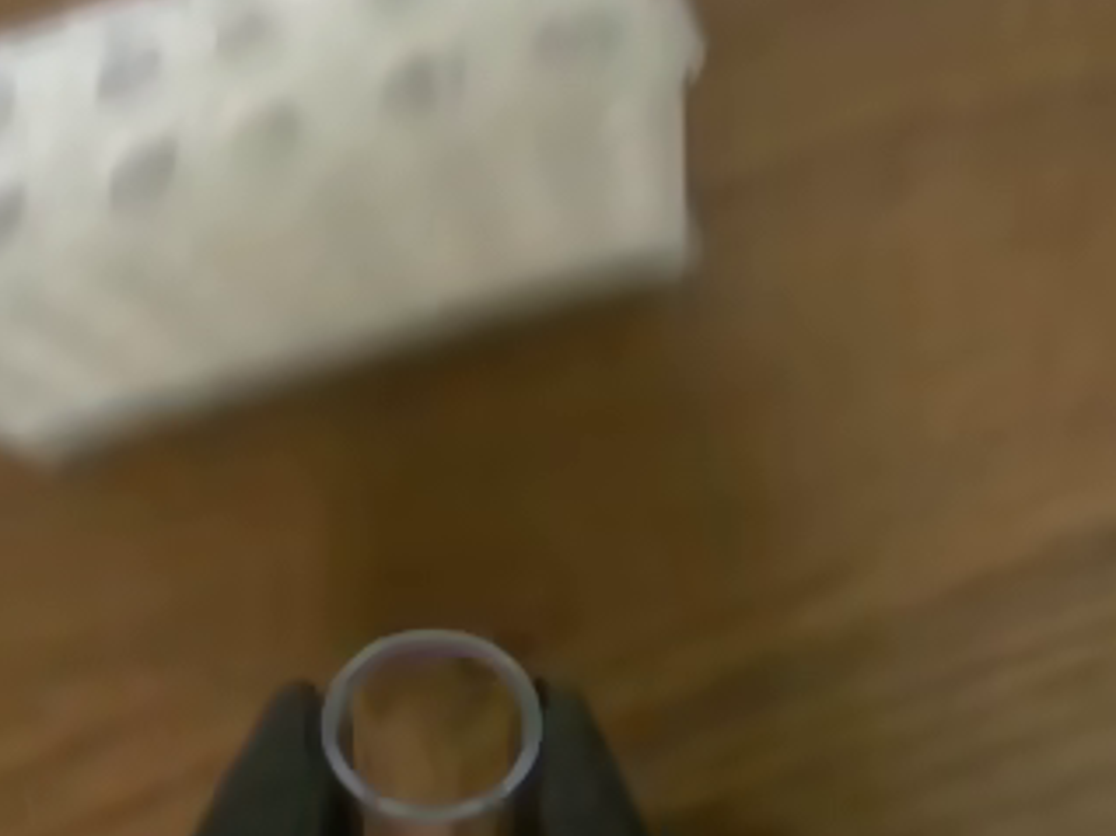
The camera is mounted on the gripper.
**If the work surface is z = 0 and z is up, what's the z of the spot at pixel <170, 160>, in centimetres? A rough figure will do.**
~9 centimetres

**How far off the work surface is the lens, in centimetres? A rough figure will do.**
~28 centimetres

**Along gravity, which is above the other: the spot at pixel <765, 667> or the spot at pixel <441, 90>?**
the spot at pixel <441, 90>

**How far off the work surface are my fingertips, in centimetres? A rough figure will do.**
~17 centimetres

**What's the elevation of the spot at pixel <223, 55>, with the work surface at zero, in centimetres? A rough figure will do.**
~9 centimetres

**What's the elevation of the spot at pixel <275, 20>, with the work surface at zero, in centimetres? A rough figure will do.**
~9 centimetres

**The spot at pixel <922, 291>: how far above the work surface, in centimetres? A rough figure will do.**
~0 centimetres

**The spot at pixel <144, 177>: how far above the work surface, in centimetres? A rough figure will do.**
~9 centimetres

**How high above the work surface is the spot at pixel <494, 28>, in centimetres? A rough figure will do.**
~9 centimetres

